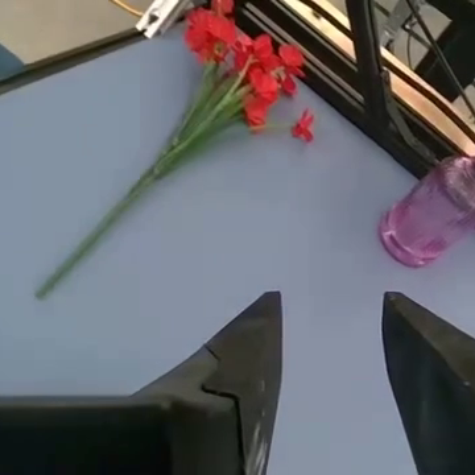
10 cm forward along the gripper axis — would that still leave it short of the purple vase? Write 1 for yes and 0 for no. 1
Please report the left/right offset of the purple vase from the gripper. Right by 11.7 cm.
